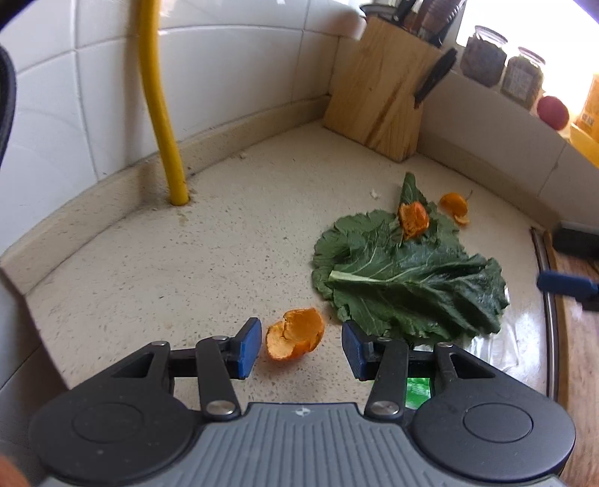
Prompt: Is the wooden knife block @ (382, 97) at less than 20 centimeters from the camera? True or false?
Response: false

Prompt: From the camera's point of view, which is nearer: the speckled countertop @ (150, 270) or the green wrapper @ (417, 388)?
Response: The green wrapper.

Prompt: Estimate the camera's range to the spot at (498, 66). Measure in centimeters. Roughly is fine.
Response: It's about 30 centimeters away.

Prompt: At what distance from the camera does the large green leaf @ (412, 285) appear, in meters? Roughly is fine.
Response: I'd estimate 0.20 meters.

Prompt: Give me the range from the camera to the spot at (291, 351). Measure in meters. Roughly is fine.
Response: The spot at (291, 351) sits about 0.16 meters away.

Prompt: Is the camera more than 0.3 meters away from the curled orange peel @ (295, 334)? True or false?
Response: false

